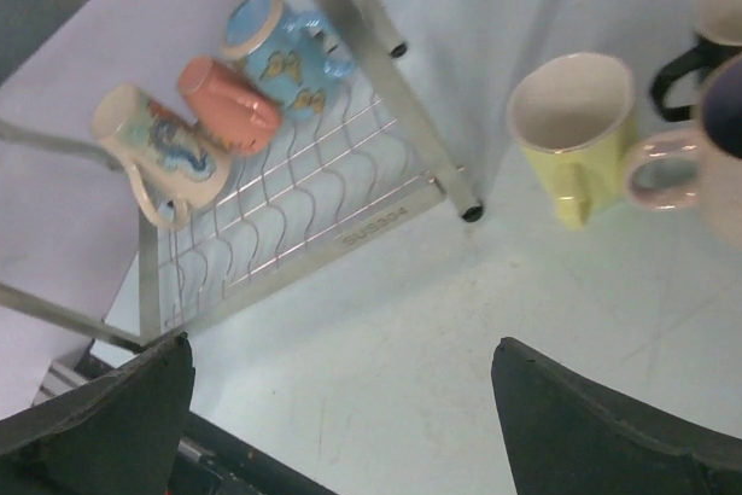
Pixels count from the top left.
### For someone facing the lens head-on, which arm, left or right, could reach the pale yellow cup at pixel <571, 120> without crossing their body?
left

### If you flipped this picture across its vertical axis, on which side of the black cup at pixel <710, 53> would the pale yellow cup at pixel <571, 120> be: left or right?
right

